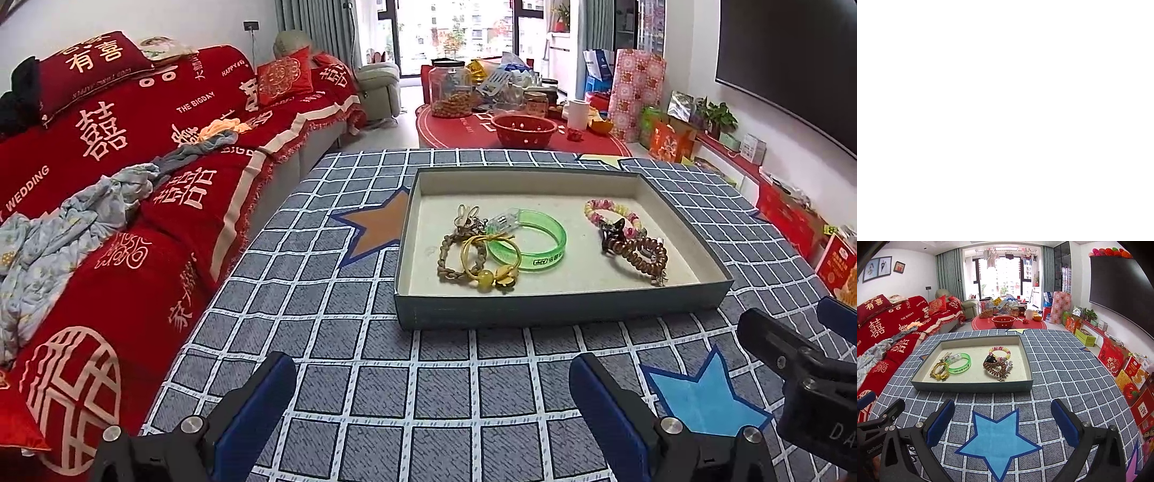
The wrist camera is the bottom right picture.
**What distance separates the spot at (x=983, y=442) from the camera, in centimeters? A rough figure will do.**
15 centimeters

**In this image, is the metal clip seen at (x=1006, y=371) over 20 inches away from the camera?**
no

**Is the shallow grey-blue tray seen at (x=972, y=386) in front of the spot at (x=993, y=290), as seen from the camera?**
yes

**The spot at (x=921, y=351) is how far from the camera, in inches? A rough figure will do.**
16 inches

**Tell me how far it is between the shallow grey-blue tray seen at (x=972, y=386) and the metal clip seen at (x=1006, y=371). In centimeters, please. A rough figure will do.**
9 centimeters

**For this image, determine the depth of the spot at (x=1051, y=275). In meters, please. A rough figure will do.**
2.23 meters

